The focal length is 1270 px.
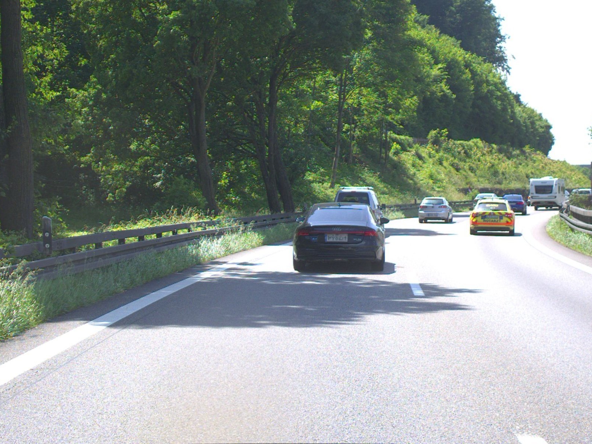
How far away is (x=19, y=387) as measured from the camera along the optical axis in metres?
10.1

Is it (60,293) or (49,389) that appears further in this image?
(60,293)

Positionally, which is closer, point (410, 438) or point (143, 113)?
point (410, 438)

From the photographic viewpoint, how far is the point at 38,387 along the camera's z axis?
398 inches

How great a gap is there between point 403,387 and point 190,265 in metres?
15.8

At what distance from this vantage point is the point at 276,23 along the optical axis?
1889 inches

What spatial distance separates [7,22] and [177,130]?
17699 millimetres

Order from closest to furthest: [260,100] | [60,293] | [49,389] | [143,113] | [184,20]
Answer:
[49,389] < [60,293] < [184,20] < [143,113] < [260,100]

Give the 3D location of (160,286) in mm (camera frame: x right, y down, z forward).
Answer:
(-2261, 1071, 21177)

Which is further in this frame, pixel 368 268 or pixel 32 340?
pixel 368 268

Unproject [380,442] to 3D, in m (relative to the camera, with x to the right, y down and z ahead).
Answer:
(0.53, 1.38, 7.97)

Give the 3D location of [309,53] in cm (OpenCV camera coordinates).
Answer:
(71, -851, 6440)

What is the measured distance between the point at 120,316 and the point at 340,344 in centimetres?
381

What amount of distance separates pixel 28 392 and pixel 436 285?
13.1 m

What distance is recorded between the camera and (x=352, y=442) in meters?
7.98

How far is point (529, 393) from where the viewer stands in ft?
33.3

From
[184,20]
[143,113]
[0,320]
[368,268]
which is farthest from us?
[143,113]

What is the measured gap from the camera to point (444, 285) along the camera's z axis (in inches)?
870

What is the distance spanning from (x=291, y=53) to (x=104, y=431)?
50128 millimetres

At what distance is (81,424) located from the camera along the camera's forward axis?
851cm

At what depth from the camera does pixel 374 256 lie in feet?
81.4

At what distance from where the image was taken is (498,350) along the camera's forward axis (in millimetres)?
12975

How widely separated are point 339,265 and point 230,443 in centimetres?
1994
